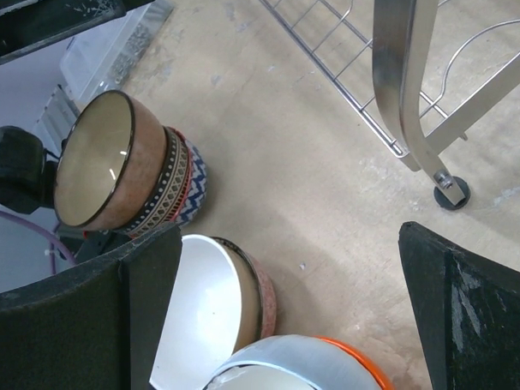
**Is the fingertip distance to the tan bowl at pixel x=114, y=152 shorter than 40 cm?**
Yes.

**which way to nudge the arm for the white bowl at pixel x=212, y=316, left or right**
Left.

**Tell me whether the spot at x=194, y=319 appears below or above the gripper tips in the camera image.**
Below.

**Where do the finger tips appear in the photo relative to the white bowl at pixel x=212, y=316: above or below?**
Above.

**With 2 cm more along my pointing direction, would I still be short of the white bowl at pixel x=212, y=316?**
Yes.

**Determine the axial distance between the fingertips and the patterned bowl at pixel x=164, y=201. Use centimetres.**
Approximately 11.6 cm.

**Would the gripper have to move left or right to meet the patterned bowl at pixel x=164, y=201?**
Left.

